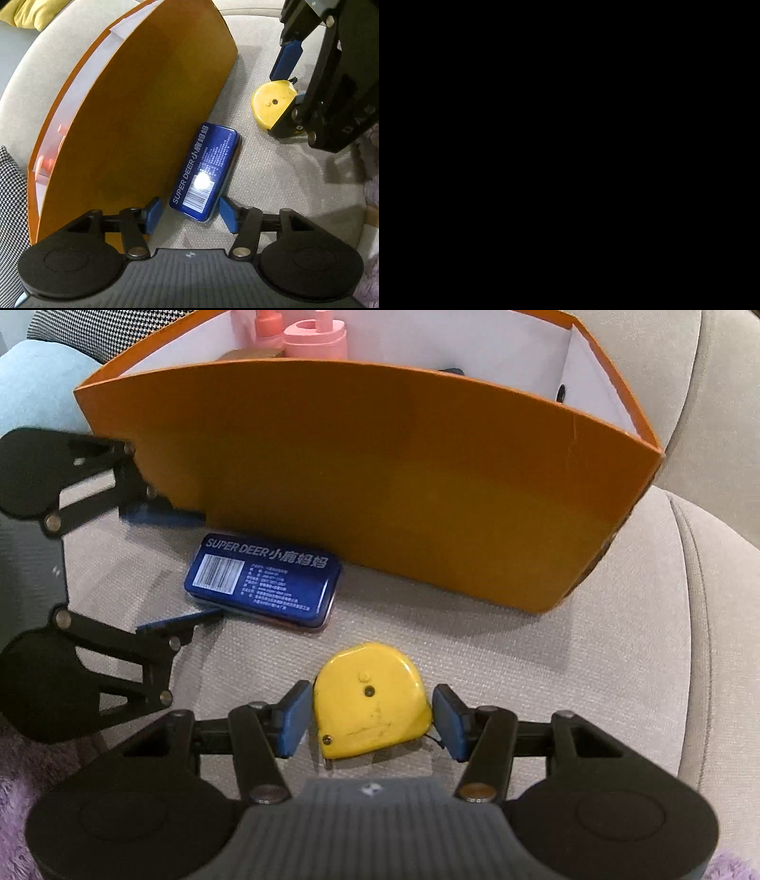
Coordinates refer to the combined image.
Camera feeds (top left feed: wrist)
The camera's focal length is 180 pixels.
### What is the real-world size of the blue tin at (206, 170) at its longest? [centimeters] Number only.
8

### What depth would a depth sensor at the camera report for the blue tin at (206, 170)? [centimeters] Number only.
14

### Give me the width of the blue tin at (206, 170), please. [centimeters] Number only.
4

